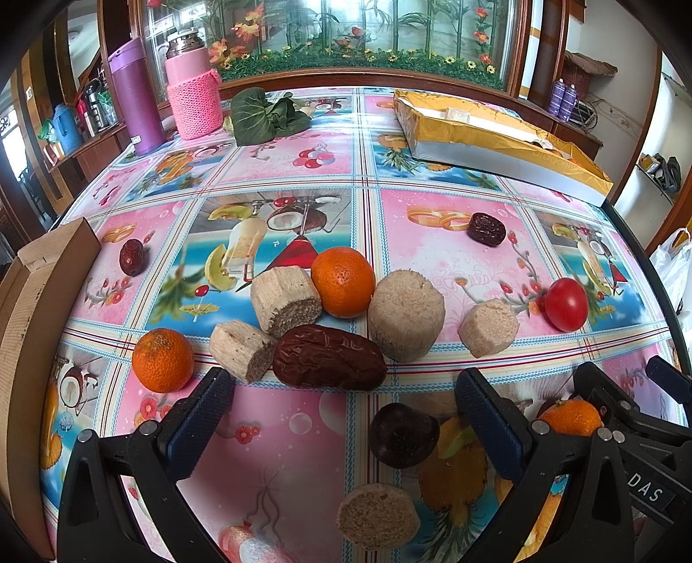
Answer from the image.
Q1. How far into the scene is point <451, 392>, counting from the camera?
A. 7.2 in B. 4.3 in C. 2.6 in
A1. B

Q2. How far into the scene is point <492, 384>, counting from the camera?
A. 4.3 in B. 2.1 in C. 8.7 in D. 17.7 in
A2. A

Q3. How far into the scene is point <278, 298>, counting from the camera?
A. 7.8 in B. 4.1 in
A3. B

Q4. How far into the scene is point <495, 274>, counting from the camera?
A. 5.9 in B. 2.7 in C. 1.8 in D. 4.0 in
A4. A

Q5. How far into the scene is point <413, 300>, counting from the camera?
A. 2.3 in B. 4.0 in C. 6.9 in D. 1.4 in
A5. B

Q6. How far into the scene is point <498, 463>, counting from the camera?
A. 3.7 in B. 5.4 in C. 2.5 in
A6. C

